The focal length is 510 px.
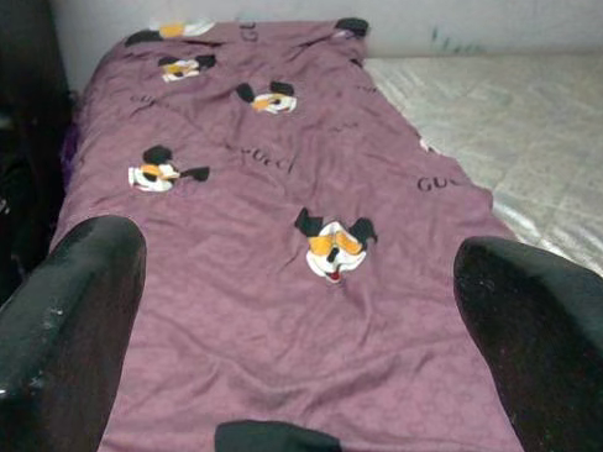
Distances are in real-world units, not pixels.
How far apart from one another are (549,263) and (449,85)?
1192mm

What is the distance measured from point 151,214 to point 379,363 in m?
0.377

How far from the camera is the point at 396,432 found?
445 millimetres

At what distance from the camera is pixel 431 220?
0.698 meters

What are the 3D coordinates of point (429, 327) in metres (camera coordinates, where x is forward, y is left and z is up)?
(0.540, -0.133, -0.107)

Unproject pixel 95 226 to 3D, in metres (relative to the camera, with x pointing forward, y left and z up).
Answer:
(0.088, 0.037, 0.000)

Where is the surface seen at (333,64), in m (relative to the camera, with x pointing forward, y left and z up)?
(1.145, -0.070, 0.367)

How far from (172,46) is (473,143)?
68.0cm

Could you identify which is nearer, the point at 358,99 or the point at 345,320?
the point at 345,320

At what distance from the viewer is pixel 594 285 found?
0.238 ft

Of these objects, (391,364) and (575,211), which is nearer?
(391,364)

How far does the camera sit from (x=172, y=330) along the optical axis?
0.529 m

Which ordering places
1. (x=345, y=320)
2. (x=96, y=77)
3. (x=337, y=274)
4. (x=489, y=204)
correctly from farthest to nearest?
1. (x=96, y=77)
2. (x=489, y=204)
3. (x=337, y=274)
4. (x=345, y=320)

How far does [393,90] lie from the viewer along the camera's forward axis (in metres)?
1.136

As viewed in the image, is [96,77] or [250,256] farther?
[96,77]

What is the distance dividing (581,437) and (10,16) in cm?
106.2

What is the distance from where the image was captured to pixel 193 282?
1.932 feet

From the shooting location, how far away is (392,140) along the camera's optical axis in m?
0.886

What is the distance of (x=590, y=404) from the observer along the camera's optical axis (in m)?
0.065

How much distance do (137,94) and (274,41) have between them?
38.2 centimetres

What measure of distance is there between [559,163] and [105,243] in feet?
3.136

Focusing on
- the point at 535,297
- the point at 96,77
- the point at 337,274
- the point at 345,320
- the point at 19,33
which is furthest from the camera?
the point at 96,77

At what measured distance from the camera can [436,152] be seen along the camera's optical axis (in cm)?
84.6
